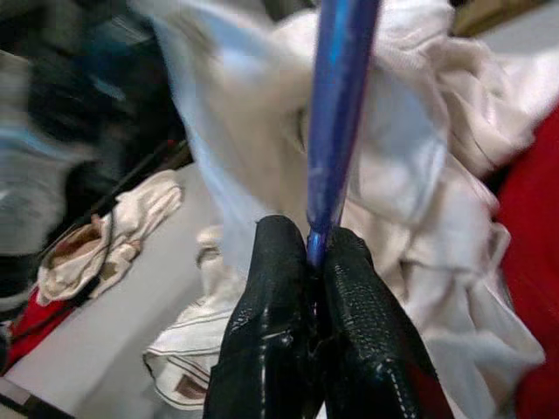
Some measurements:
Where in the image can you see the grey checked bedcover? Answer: no grey checked bedcover in view
